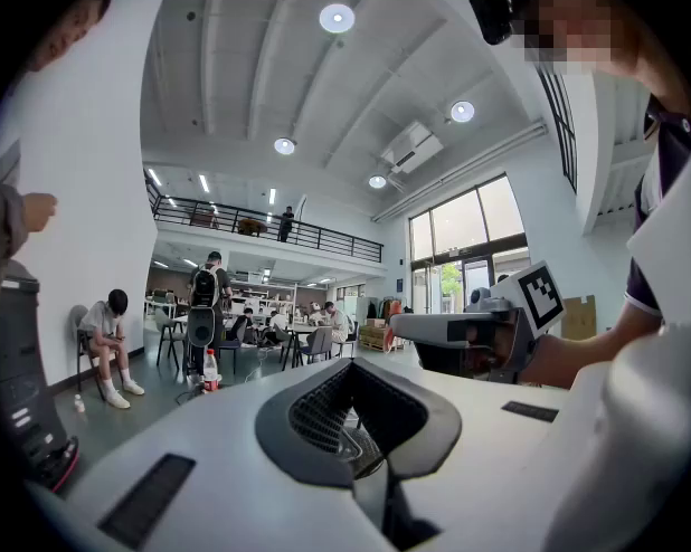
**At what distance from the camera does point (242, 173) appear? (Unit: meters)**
4.157 m

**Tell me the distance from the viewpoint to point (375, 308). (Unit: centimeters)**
594.6 cm

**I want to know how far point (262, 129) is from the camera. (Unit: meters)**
3.640 m

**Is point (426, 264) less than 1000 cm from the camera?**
Yes

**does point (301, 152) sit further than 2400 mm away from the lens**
Yes

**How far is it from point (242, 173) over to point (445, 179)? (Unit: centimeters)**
576.1 cm

